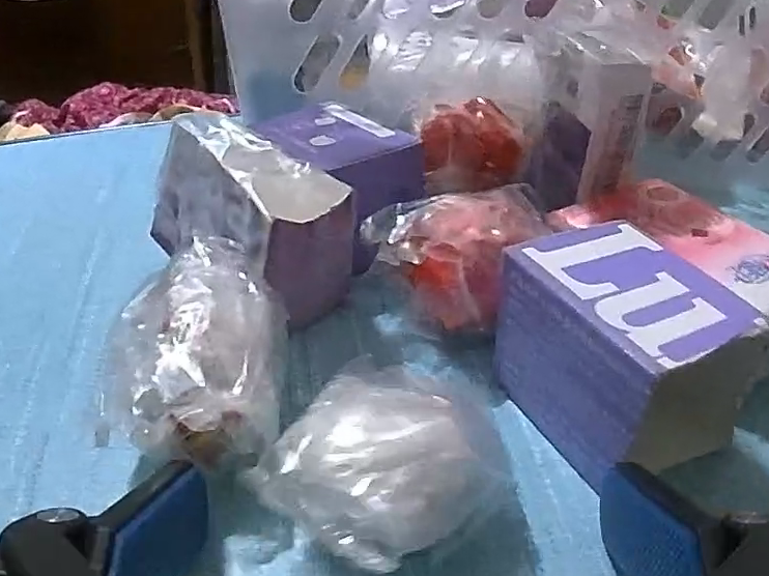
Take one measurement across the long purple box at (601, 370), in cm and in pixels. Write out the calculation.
Physical span ≈ 5.2 cm
Opposite edges: (553, 445), (676, 255)
Span in the image = √((676 − 553)² + (445 − 255)²) = 226 px
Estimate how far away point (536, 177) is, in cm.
24.0
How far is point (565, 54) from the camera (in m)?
0.217
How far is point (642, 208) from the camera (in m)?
0.222
